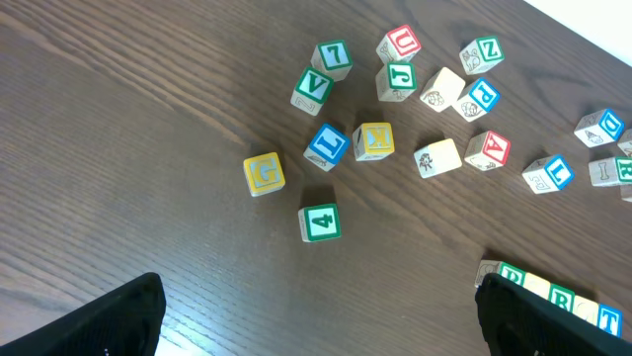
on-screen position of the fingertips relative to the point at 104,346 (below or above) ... Above
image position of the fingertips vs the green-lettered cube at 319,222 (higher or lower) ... Lower
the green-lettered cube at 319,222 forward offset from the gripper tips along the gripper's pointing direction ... 6.5 inches
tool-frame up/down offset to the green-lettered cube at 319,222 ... Down: 3.3 inches
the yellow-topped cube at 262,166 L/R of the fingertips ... Left
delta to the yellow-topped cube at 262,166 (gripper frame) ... Left: 1.9 inches; down: 1.6 inches; forward: 7.2 inches
